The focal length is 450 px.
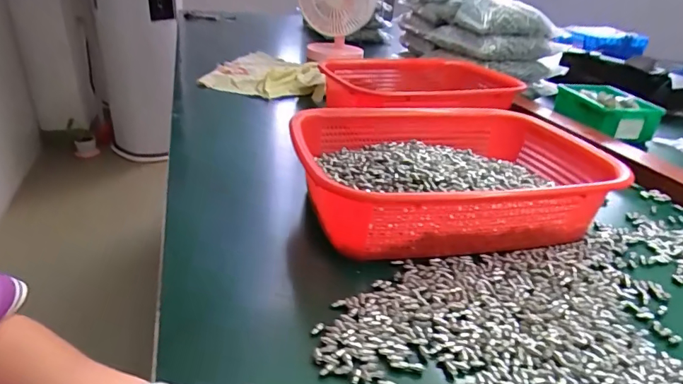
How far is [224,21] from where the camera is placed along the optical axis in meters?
1.386

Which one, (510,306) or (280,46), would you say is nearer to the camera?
(510,306)

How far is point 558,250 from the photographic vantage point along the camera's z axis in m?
0.397

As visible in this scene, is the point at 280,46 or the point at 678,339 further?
the point at 280,46

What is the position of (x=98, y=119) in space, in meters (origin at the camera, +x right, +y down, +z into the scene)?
(-1.237, -0.369, 2.302)

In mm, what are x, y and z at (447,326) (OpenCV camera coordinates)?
(71, 90, 302)

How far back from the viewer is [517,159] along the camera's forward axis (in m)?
0.517

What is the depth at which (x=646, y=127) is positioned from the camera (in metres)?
0.677

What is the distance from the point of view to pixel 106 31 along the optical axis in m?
2.052

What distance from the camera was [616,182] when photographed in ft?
1.225

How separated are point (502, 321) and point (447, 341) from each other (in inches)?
1.89

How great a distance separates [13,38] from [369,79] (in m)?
1.962

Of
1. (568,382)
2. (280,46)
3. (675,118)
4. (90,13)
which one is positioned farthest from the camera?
(90,13)

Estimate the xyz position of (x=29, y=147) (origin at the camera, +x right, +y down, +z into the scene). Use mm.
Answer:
(-1401, -198, 2027)

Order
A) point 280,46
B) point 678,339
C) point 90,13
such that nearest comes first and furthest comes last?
point 678,339
point 280,46
point 90,13

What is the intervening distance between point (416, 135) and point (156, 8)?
67.55 inches

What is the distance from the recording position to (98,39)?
2107 mm

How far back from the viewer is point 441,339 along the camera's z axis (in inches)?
11.53

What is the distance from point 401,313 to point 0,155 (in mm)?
2054

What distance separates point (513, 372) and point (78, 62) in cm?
239.6

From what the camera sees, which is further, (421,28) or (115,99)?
(115,99)

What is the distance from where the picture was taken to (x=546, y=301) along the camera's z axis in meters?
0.334

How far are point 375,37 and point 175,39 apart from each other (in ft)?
2.937
